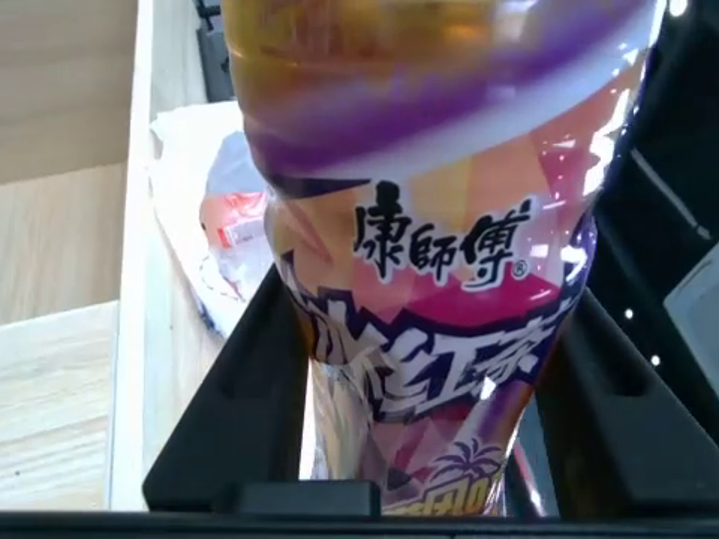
Q1. Depth to point (17, 381), please.
A1. Point (17, 381) sits about 355 millimetres away.

Q2. How do point (77, 86) and point (322, 363) compare, which is closer to the camera?
A2. Point (322, 363) is nearer.

Q3. If you measured from the camera, would point (168, 469) or point (146, 413) be closer?
A3. Looks like point (168, 469).

Q4. Please report the distance between the lens and point (393, 324).
A4. 76 millimetres, roughly.

Q5. Where along the depth axis is point (378, 339), counting from the camera?
A5. 79 millimetres or so.

Q6. Taking depth into account, what's the distance between point (322, 363) and point (393, 324)?
A6. approx 21 millimetres

Q7. Estimate how far point (17, 381) lies from point (378, 339) in the physical scene.
A7. Straight line: 375 millimetres.

